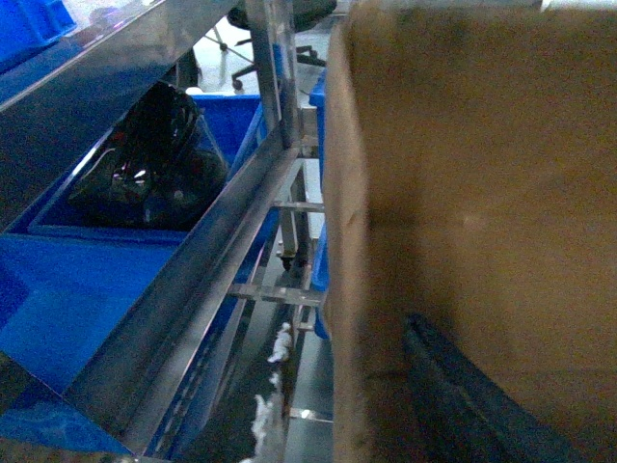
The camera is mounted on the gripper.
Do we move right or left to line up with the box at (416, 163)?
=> Measured against the claw, the box at (416, 163) lies right.
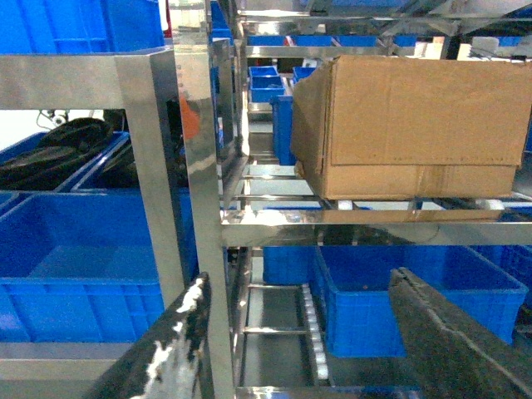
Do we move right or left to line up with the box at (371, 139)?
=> Measured against the claw, the box at (371, 139) lies right.
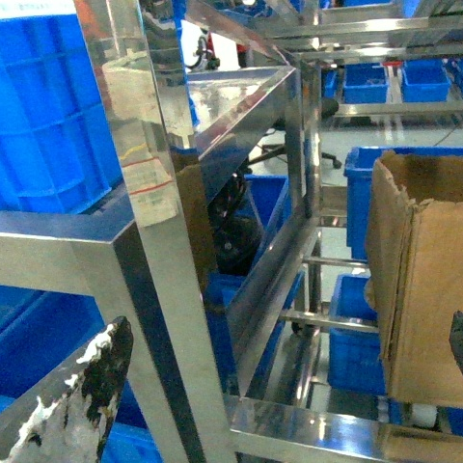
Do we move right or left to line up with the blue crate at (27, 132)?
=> Measured against the claw, the blue crate at (27, 132) lies left.
